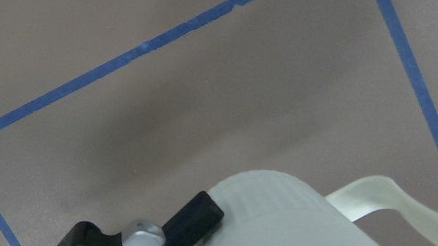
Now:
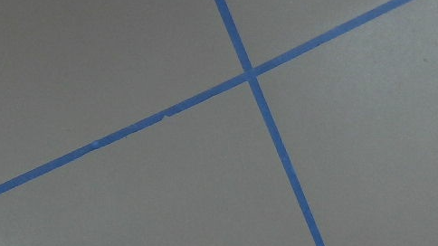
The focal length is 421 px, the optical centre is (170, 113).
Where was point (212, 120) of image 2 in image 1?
[301, 10]
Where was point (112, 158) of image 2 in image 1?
[167, 66]
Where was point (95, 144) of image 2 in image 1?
[145, 46]
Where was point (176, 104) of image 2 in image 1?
out of view
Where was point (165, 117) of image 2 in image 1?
[235, 6]
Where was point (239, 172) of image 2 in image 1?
[340, 84]
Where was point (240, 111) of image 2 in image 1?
out of view
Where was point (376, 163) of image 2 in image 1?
out of view
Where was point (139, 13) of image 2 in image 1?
out of view
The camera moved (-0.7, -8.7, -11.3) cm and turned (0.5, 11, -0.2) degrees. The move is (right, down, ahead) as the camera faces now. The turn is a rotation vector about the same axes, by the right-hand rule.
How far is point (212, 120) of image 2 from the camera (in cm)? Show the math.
In image 1: (301, 10)
Lens distortion: small
Without the rotation = (301, 10) rotated by (-0.5, -11, 0.2) degrees = (217, 18)
Disparity in y = 18 - 120 = -102 px
Pixels from centre = 18 - 113 = -95 px
Depth = (focal length × move down - pixels from centre × move ahead) / disparity = (421 × (-8.7) - (-95) × (-11.3)) / (-102) = (-3662.7 - 1073.5) / (-102) = -4736.2 / (-102) = 46.4 cm
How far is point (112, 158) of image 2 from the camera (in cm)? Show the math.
In image 1: (167, 66)
Lens distortion: small
Without the rotation = (167, 66) rotated by (-0.5, -11, 0.2) degrees = (85, 69)
Disparity in y = 69 - 158 = -89 px
Pixels from centre = 69 - 113 = -44 px
Depth = (focal length × move down - pixels from centre × move ahead) / disparity = (421 × (-8.7) - (-44) × (-11.3)) / (-89) = (-3662.7 - 497.2) / (-89) = -4159.9 / (-89) = 46.7 cm
